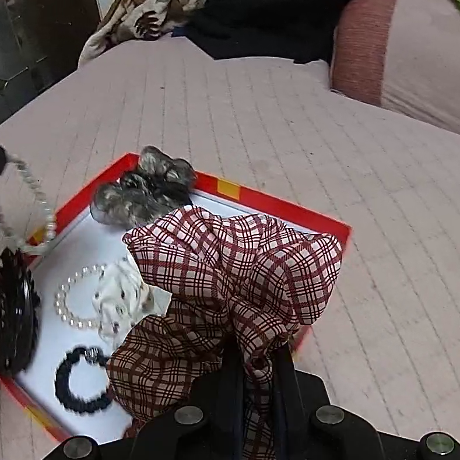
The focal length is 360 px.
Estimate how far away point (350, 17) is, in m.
0.481
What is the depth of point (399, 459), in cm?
6.5
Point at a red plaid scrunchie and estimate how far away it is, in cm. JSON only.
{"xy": [239, 274], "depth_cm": 11.3}
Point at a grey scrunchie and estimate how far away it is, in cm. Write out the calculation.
Pixel: (143, 193)
Edge pixels: (109, 225), (185, 160)
Size in pixels = √((185 − 109)² + (225 − 160)²) = 100 px
Real size ≈ 9.3 cm
Distance = focal length × real size / size in pixels = 360 × 9.3 / 100 = 33.5 cm
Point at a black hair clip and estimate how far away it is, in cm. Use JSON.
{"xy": [11, 309], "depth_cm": 24.7}
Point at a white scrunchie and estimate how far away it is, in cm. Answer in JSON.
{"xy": [119, 301], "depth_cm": 23.2}
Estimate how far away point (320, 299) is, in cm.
11.3
